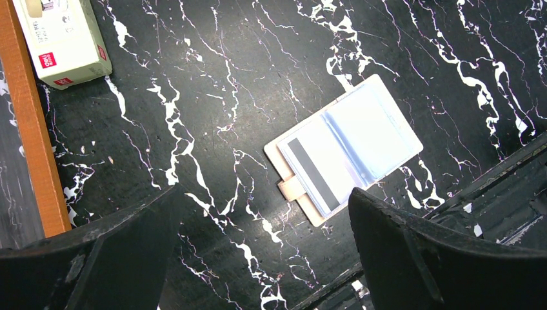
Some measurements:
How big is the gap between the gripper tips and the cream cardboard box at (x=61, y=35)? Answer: 24.4 centimetres.
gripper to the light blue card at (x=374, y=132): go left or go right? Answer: Right.
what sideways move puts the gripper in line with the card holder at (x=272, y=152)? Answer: Right 0.7 centimetres.
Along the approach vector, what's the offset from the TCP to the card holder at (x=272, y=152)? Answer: 11.4 centimetres.
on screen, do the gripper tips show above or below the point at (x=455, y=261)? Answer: Above.
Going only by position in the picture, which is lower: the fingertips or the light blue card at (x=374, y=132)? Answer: The fingertips.
